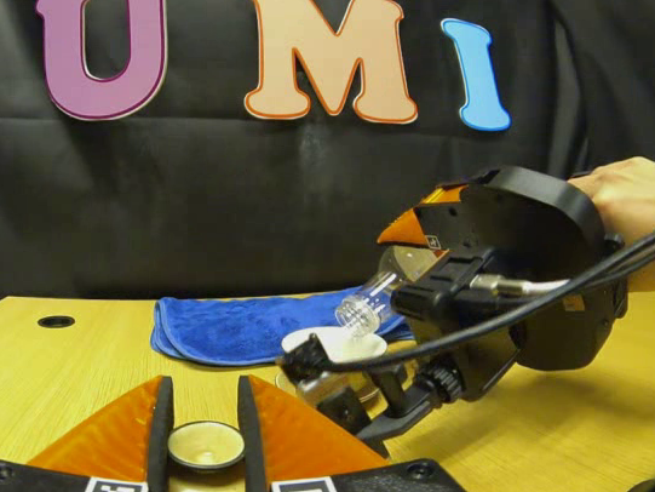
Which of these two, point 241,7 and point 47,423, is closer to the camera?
point 47,423

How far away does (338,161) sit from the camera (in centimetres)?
65.7

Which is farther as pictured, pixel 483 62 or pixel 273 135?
pixel 483 62

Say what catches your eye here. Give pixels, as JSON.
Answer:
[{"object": "teacup lid", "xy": [207, 445]}]

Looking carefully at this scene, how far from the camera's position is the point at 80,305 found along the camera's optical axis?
518 mm

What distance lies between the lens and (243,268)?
63.6cm

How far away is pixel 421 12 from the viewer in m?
0.685

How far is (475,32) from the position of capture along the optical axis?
0.744m

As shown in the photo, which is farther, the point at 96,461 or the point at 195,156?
the point at 195,156

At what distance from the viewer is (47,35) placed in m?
0.432

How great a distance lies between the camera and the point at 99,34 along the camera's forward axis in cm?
45.9

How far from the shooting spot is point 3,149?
449 mm

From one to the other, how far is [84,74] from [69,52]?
5.9 centimetres

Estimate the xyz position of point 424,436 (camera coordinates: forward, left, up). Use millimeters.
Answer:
(252, -83, -157)

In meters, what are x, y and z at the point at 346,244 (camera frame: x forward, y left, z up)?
(0.691, -0.035, 0.003)

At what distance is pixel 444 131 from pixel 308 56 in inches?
12.55

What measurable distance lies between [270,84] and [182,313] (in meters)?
0.428

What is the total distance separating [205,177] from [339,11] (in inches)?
17.46
